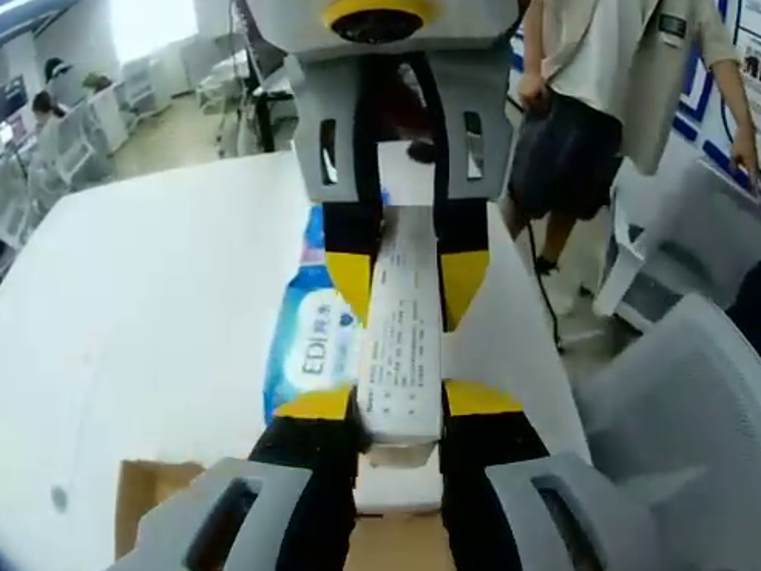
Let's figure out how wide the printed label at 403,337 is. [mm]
29 mm

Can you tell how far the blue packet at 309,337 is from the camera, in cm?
28.2 cm

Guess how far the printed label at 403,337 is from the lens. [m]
0.118 m

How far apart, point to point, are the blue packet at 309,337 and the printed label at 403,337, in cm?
19.2 cm

